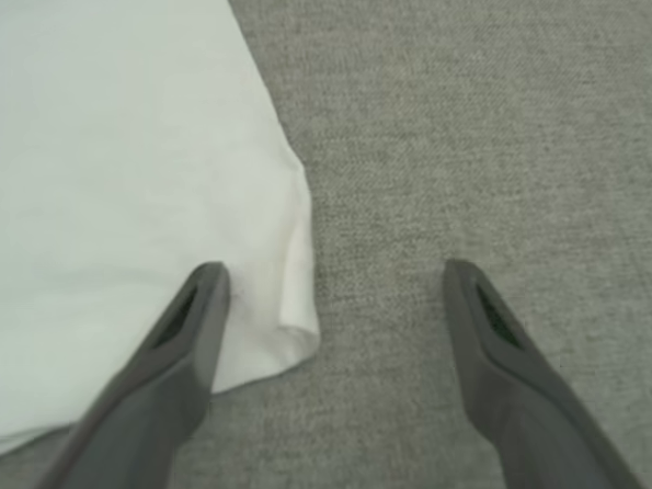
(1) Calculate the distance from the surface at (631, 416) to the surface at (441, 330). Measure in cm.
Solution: 4 centimetres.
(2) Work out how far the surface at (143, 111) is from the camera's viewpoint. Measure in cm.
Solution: 11 centimetres.
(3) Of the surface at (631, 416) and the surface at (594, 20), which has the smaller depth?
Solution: The surface at (631, 416).
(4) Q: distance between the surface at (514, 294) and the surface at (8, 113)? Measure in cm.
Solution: 11 centimetres.
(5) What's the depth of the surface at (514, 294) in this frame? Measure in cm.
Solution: 10 centimetres.
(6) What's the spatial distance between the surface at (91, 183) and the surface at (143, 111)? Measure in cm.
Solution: 2 centimetres.
